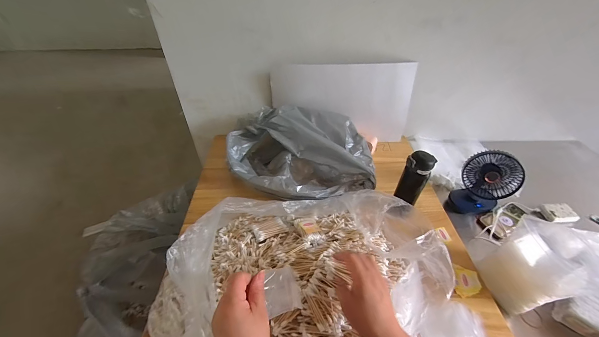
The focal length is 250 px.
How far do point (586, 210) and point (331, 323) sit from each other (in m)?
1.323

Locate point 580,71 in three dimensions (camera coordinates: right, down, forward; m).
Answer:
(1.175, -0.405, 1.063)

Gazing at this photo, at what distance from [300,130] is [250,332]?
0.580 metres

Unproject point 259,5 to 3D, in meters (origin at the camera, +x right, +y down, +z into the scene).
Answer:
(-0.118, -0.476, 0.744)

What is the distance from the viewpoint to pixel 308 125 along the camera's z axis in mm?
805

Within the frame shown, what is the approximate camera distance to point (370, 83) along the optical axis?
2.942ft

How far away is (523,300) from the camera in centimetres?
56.6

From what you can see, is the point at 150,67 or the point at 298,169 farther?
the point at 150,67

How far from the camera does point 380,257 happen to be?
0.538 meters

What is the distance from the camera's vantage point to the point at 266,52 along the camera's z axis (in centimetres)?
82.4

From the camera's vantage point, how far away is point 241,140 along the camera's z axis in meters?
0.863

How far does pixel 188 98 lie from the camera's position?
0.910m

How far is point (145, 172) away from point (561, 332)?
1.909 m

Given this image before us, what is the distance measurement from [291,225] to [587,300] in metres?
0.694

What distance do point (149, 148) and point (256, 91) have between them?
1.140 m

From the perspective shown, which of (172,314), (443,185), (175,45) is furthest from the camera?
(443,185)

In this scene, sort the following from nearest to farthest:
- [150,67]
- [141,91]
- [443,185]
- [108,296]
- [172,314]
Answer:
[172,314]
[108,296]
[443,185]
[141,91]
[150,67]

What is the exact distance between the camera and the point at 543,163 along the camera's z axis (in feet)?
3.842

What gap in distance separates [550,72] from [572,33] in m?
0.226

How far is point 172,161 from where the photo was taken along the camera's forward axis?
5.511ft

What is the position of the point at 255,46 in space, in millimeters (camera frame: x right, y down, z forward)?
(-143, -390, 815)

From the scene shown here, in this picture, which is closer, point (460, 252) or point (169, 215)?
point (460, 252)

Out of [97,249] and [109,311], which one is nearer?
[109,311]
